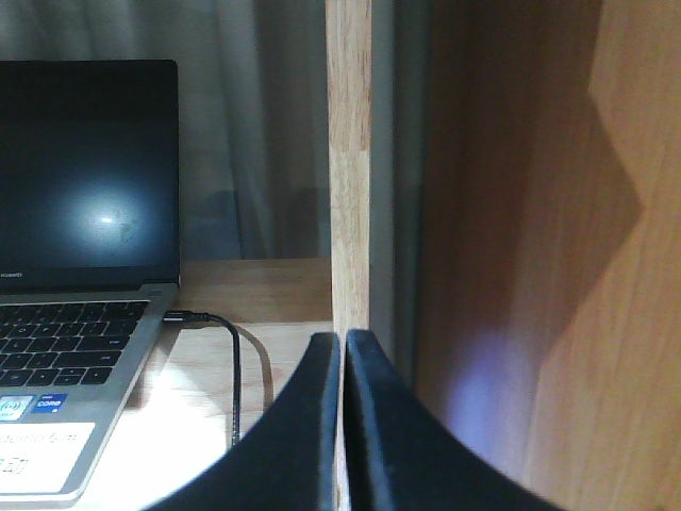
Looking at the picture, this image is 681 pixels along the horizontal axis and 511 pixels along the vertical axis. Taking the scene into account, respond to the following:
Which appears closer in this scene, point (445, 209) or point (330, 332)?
point (330, 332)

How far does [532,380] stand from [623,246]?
16.9 cm

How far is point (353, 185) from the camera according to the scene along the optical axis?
0.723 feet

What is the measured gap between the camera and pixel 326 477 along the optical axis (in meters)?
0.066

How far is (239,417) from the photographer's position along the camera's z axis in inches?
14.04

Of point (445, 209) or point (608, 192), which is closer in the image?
point (608, 192)

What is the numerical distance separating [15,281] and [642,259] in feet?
1.700

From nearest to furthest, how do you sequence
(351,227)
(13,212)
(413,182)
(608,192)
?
(351,227)
(608,192)
(13,212)
(413,182)

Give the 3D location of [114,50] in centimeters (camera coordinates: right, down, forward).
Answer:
(-23.6, -19.7, 55.4)

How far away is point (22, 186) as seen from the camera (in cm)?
49.4

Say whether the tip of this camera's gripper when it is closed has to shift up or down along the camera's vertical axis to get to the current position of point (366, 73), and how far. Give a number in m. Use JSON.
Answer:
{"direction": "up", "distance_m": 0.094}

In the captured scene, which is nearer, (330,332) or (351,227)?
(330,332)

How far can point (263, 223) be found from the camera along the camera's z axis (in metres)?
0.678

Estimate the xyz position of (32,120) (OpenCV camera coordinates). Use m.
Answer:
(-0.285, -0.110, 0.492)

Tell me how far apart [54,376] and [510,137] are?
40.3cm

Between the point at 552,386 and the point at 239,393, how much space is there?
24.6 centimetres

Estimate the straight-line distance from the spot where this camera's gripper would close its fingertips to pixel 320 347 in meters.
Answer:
0.015

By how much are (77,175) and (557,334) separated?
446 mm

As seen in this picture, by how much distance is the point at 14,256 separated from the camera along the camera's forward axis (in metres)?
0.496

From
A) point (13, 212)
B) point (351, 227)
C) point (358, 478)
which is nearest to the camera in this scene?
point (358, 478)

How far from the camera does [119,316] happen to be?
446mm

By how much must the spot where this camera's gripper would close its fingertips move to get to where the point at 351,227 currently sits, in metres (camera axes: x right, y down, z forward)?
(0.005, -0.035, 0.108)

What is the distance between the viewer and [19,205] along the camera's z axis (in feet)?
1.622

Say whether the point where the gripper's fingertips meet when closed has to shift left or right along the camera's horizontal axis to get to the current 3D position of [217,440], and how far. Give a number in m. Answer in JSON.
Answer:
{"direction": "left", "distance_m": 0.079}

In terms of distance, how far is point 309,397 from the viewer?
88 mm

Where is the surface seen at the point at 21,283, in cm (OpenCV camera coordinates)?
(-29.8, 4.2, 49.6)

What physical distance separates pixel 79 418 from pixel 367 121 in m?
0.277
